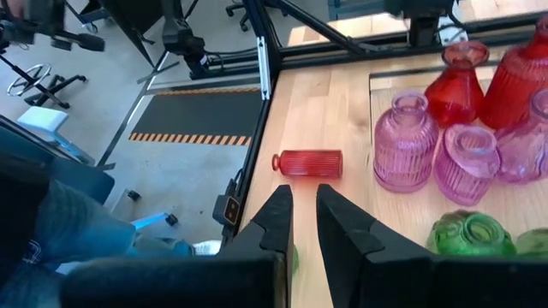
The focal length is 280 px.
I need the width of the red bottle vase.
Approx. 49 mm
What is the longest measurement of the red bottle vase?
Approx. 140 mm
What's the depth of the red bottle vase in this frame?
Approx. 505 mm
